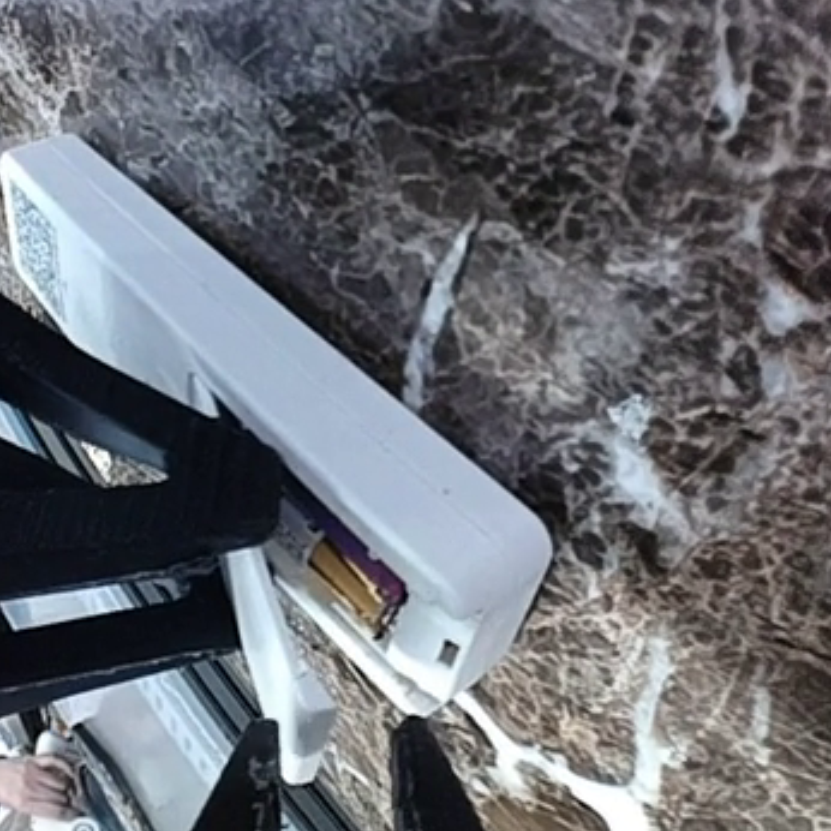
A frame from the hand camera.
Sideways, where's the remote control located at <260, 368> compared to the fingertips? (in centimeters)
1.2 centimeters left
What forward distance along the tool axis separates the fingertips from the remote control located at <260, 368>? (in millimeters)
about 49 millimeters
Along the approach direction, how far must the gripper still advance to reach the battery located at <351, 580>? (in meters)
about 0.027 meters
